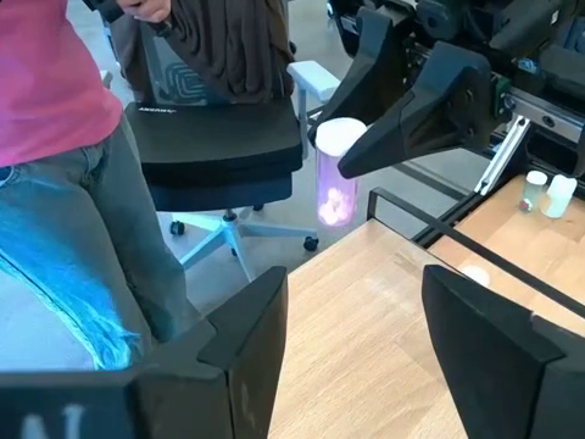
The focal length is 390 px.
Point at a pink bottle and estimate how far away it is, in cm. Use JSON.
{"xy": [339, 133], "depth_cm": 20.1}
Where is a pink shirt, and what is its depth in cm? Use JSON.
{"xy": [27, 107], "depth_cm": 61.5}
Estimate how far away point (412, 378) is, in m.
0.26
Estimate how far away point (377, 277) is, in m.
0.33
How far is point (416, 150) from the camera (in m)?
0.21
